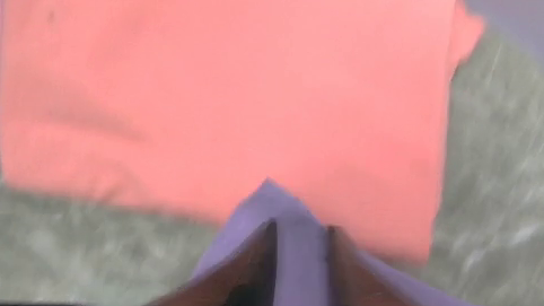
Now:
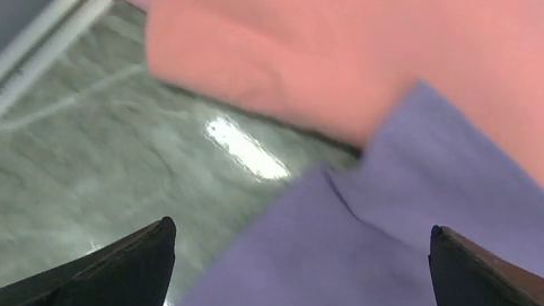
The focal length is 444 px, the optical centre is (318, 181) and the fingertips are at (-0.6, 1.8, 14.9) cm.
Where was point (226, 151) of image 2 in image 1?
[103, 245]
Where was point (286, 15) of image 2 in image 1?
[131, 118]
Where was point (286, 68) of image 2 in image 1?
[139, 166]
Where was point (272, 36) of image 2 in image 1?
[121, 139]
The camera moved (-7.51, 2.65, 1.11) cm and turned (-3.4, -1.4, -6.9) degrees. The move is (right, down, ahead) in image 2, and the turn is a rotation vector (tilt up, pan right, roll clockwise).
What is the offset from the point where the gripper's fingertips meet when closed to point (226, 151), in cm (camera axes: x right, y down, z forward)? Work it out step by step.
Same point in image 1: (103, 245)
Lens distortion: small
Without the rotation = (103, 245) rotated by (3.4, 1.4, 6.9) degrees = (113, 193)
Shift in x = 113 - 226 = -113 px
Pixels from centre = 113 - 318 = -205 px
Depth = (focal length * move right - pixels from centre * move ahead) / shift = (444 * (-7.51) - (-205) * 1.11) / (-113) = (-3334.44 - (-227.55)) / (-113) = -3106.89 / (-113) = 27.5 cm
Right of the camera = (x - centre x) * depth / focal length = (226 - 318) * 27.5 / 444 = -5.7 cm
Down from the camera = (y - centre y) * depth / focal length = (151 - 181) * 27.5 / 444 = -1.9 cm
Offset = (right, down, depth) - fingertips = (-5.7, -1.9, 27.5) - (-0.6, 1.8, 14.9) = (-5.1, -3.7, 12.6) cm
Would the fingertips close on that exact spot? no
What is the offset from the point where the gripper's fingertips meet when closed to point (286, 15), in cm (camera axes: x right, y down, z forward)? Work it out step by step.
Same point in image 1: (131, 118)
Lens distortion: small
Without the rotation = (131, 118) rotated by (3.4, 1.4, 6.9) degrees = (152, 70)
Shift in x = 152 - 286 = -134 px
Pixels from centre = 152 - 318 = -166 px
Depth = (focal length * move right - pixels from centre * move ahead) / shift = (444 * (-7.51) - (-166) * 1.11) / (-134) = (-3334.44 - (-184.26)) / (-134) = -3150.18 / (-134) = 23.5 cm
Right of the camera = (x - centre x) * depth / focal length = (286 - 318) * 23.5 / 444 = -1.7 cm
Down from the camera = (y - centre y) * depth / focal length = (15 - 181) * 23.5 / 444 = -8.8 cm
Offset = (right, down, depth) - fingertips = (-1.7, -8.8, 23.5) - (-0.6, 1.8, 14.9) = (-1.1, -10.6, 8.6) cm
Would the fingertips close on that exact spot? no
